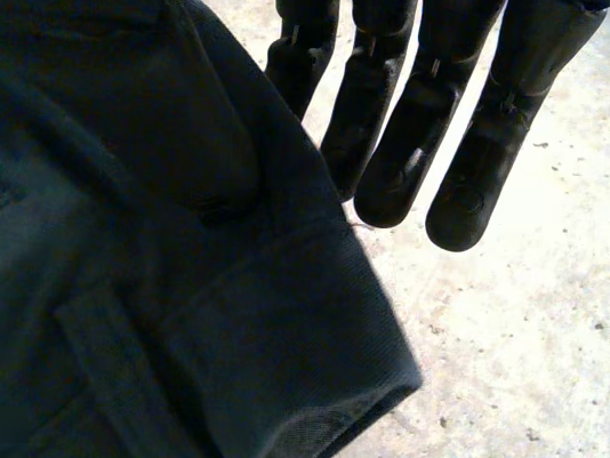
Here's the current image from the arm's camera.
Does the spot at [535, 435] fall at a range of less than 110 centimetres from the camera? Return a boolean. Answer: true
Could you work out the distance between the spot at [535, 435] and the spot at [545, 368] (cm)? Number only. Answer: 8.6
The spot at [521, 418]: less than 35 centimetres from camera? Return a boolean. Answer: false
